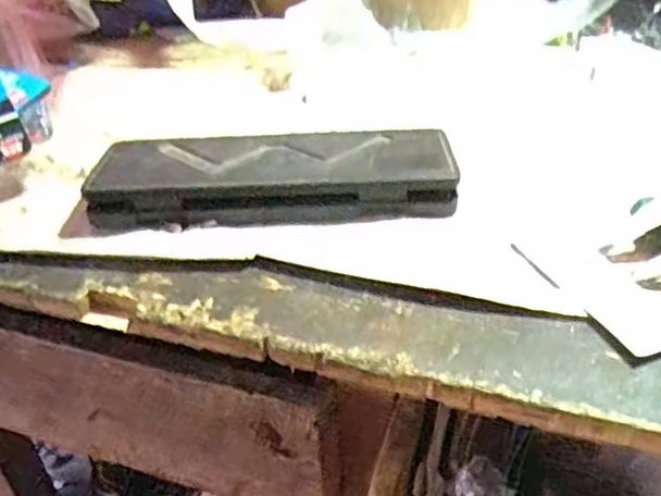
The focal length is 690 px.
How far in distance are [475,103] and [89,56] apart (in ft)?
1.253

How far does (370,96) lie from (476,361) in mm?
297

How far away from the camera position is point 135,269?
409 millimetres

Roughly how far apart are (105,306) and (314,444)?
155mm

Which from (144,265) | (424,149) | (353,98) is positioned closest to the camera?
(144,265)

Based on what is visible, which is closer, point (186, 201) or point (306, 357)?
point (306, 357)

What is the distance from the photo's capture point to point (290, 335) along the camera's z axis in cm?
36.3

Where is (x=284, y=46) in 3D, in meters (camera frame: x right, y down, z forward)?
(-0.040, -0.172, 0.586)

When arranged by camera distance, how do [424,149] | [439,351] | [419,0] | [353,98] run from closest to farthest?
1. [439,351]
2. [424,149]
3. [353,98]
4. [419,0]

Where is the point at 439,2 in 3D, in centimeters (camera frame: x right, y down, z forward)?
(10.1, -22.8, 63.9)

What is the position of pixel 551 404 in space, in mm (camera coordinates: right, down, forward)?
(102, 72, 318)

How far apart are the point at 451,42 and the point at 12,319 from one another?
429mm

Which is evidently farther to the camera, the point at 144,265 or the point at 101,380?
the point at 101,380

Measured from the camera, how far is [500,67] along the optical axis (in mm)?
578

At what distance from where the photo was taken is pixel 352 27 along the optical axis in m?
0.591

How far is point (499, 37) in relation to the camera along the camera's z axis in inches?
24.36

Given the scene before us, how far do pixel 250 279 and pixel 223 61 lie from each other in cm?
33.2

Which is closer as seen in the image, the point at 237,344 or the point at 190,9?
the point at 237,344

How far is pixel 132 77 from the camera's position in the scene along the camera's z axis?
0.637 metres

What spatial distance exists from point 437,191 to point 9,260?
0.268m

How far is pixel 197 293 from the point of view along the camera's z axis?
390 mm

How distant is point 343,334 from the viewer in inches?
14.19

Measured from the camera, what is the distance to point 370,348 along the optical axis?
351mm
